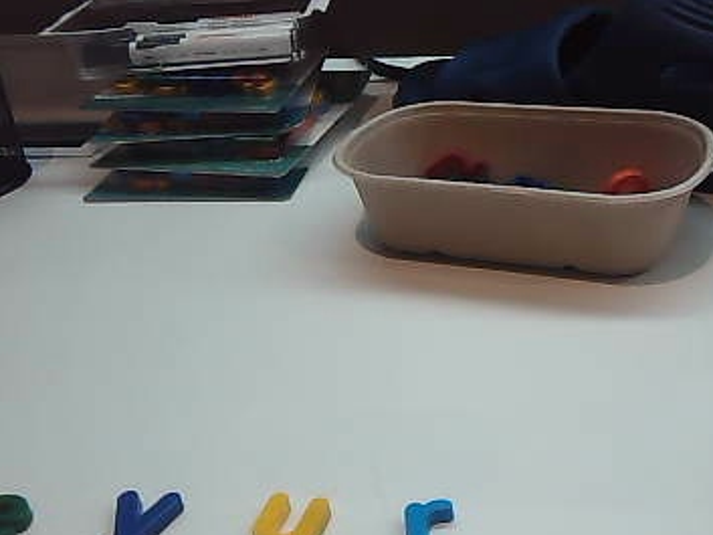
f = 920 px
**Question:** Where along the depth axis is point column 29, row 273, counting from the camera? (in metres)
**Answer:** About 0.511 metres.

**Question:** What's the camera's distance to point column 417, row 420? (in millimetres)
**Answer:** About 355 millimetres.

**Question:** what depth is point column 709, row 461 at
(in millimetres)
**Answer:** About 312 millimetres.

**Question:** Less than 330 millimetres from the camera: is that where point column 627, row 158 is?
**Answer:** No.

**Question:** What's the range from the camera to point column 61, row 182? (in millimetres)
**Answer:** About 625 millimetres.

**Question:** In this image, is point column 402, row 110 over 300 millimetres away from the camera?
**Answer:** Yes.

